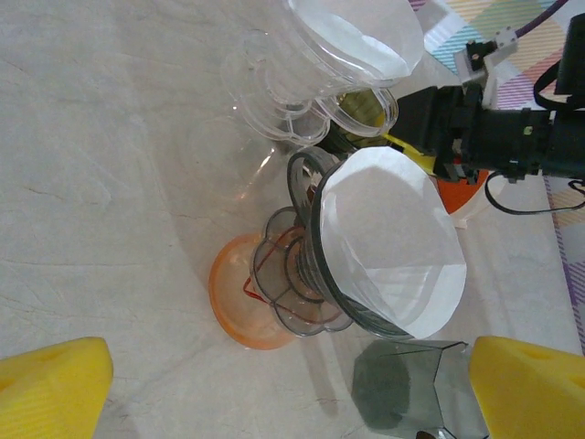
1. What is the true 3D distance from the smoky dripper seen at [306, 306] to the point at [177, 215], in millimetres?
I get 143 millimetres.
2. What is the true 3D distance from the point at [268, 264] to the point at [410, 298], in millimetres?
I get 93 millimetres.
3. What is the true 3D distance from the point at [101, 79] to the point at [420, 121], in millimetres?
I get 287 millimetres.
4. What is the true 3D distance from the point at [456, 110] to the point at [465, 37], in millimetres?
I get 446 millimetres.
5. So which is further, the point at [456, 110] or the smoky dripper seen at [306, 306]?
My answer is the point at [456, 110].
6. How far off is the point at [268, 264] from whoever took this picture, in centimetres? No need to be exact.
The point at [268, 264] sits about 24 centimetres away.
